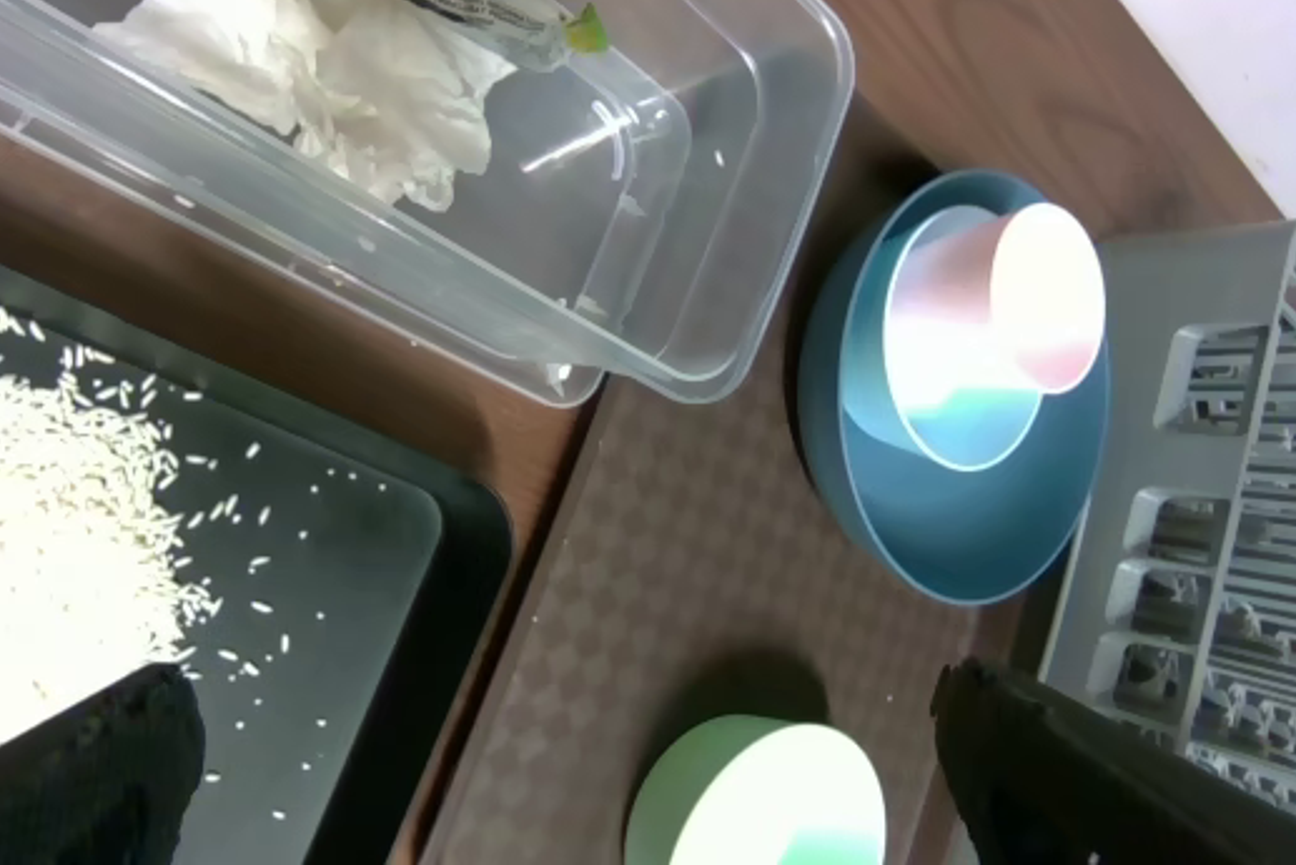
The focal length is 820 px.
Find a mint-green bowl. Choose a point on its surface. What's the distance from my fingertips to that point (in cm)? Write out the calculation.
Where the fingertips would meet: pixel (553, 703), depth ≈ 9.5 cm
Mint-green bowl: pixel (760, 803), depth ≈ 37.4 cm
Forward = object depth - fingertip depth = 37.4 - 9.5 = 27.9 cm
Right of the fingertips ≈ 9.3 cm
Down from the fingertips ≈ 14.6 cm
Straight-line distance = √(forward² + right² + down²) = √(27.9² + 9.3² + 14.6²) = 32.8 cm
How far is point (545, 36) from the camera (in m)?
0.237
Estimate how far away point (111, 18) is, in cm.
24.1
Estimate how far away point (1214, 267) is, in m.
0.445
